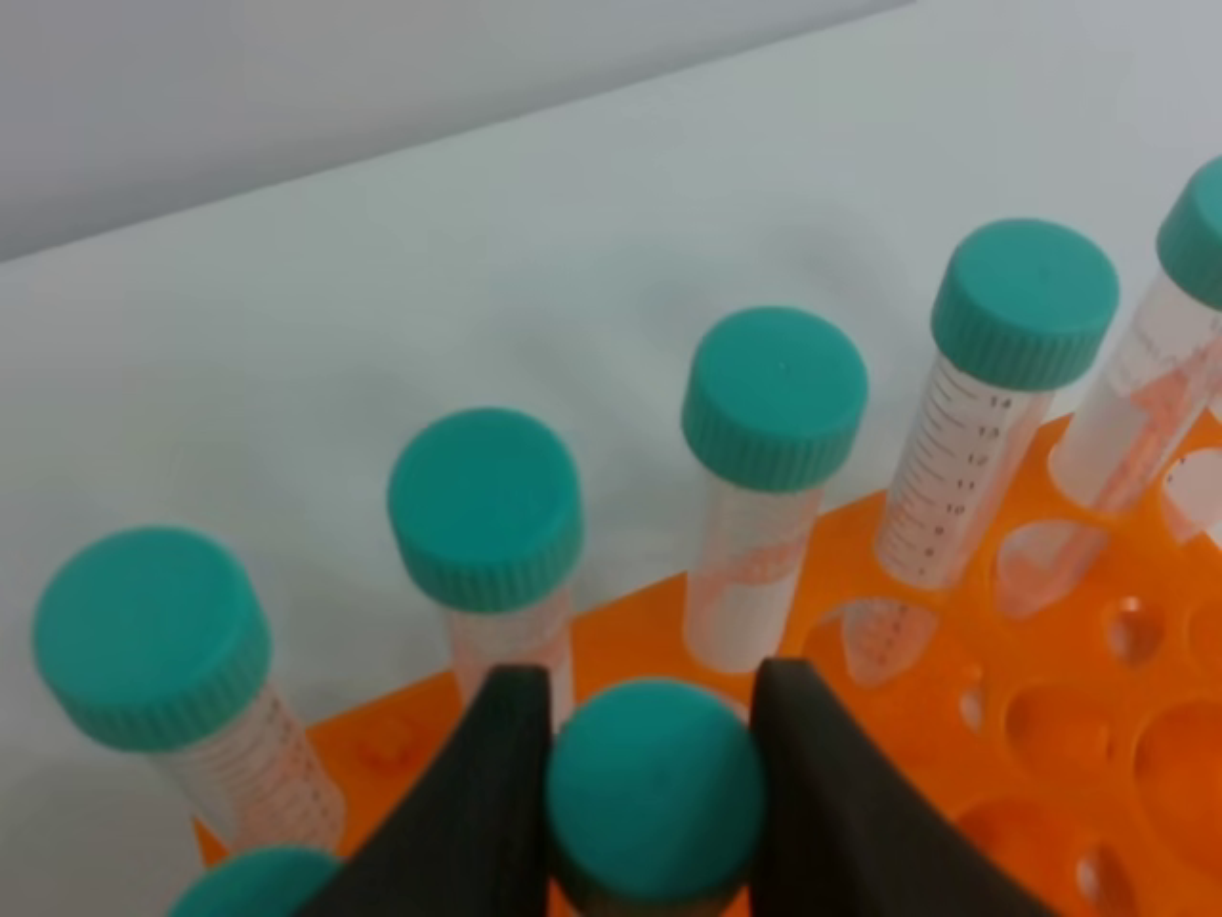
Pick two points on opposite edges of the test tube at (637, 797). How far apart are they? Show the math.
Physical span ≈ 1.9 cm
Edge pixels: (547, 797), (764, 797)
Span in pixels = 764 − 547 = 217 px
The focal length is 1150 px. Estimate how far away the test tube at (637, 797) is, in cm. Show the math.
Depth = focal length × physical span / span in pixels = 1150 × 1.9 / 217 = 10.1 cm
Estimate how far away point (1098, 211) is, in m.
0.361
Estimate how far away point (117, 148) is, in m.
0.332
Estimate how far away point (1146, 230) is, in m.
0.358
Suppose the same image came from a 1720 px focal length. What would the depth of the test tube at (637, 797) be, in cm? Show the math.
Depth = focal length × physical span / span in pixels = 1720 × 1.9 / 217 = 15.1 cm
